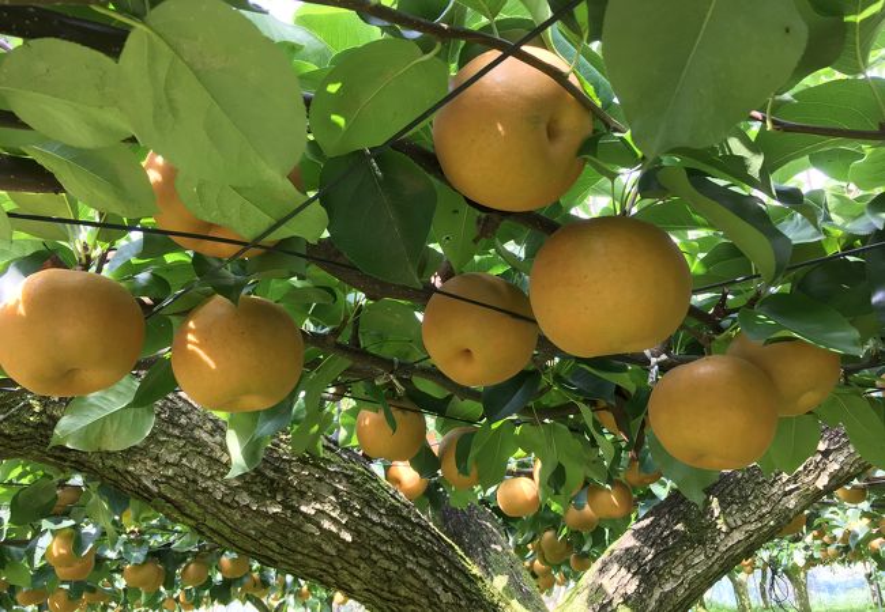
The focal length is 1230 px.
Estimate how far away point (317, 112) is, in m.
0.705
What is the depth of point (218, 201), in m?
0.696
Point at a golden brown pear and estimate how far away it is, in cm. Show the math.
Location: (609, 287)
Opposite edges: (528, 294), (690, 279)
Size in the image = √((690 − 528)² + (294 − 279)²) = 163 px
Actual size ≈ 9.4 cm
Distance = focal length × actual size ÷ size in the image = 1230 × 9.4 ÷ 163 = 70.9 cm
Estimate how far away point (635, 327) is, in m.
0.706
